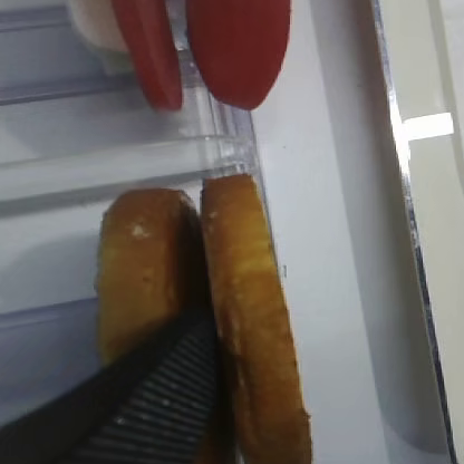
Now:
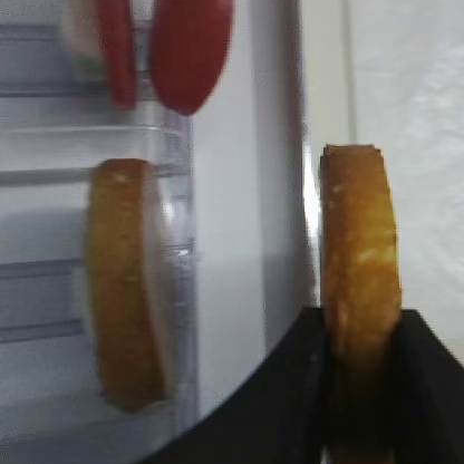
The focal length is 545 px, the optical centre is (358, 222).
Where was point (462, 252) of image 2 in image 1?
out of view
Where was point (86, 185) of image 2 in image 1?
hidden
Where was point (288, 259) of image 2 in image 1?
[383, 270]
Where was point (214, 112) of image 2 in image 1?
[275, 94]
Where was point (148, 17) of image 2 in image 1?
out of view
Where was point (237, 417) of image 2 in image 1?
on the gripper
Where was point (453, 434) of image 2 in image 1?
on the gripper
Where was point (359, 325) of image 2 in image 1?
moved
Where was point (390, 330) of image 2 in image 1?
on the gripper
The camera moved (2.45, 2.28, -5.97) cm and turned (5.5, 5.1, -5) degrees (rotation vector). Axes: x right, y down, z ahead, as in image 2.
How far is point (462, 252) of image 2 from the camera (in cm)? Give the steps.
In image 1: out of view, so can't triangulate
Depth ≈ 31.1 cm
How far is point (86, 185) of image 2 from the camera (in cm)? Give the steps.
In image 1: hidden, so can't triangulate
Depth ≈ 26.4 cm
